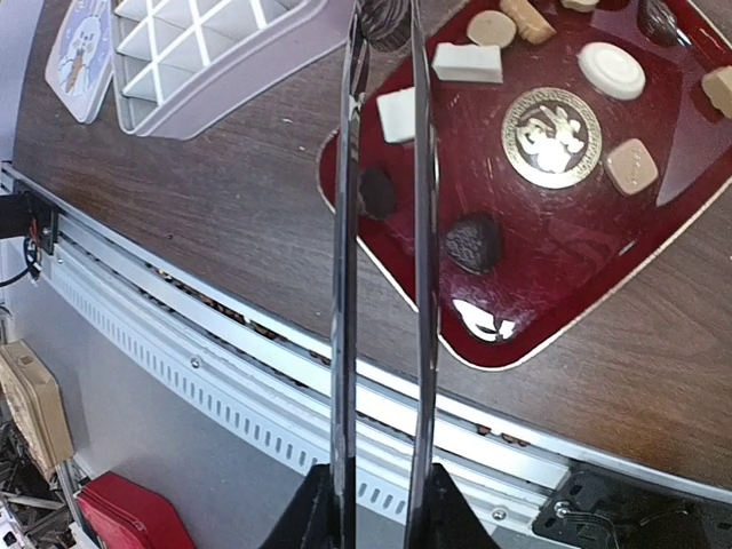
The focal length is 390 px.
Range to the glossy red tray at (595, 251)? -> about 7.4 inches
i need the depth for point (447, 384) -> about 9.3 inches
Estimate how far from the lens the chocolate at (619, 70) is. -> about 6.0 inches
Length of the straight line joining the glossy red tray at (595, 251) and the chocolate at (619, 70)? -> about 3.9 inches
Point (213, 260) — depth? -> about 11.4 inches
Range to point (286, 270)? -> about 10.4 inches
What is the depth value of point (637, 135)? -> about 6.6 inches
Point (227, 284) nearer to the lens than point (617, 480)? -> no
